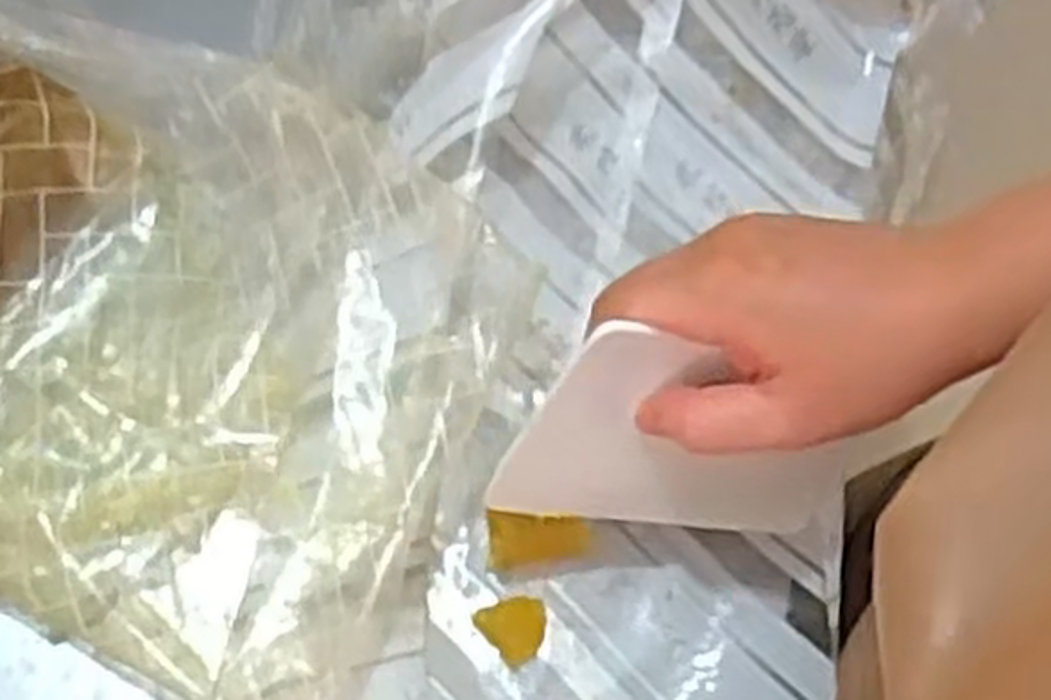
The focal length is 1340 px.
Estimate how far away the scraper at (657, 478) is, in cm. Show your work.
Endpoints: (503, 455), (844, 480)
Actual span ≈ 12.6 cm
Span in pixels = √((844 − 503)² + (480 − 455)²) = 342 px
Depth = focal length × actual span / span in pixels = 1340 × 12.6 / 342 = 49.4 cm
